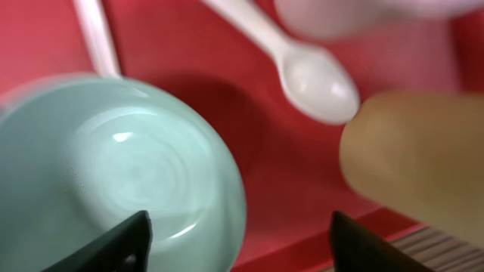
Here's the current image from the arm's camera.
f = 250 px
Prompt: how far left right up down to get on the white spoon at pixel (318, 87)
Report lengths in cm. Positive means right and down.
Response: (4, -4)

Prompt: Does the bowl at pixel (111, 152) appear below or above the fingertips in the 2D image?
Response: above

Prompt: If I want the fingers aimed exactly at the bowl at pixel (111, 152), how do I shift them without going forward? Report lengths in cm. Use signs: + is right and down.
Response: (-7, 0)

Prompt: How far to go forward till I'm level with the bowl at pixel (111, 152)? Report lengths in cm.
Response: 5

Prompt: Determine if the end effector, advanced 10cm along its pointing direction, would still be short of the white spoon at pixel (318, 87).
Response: no

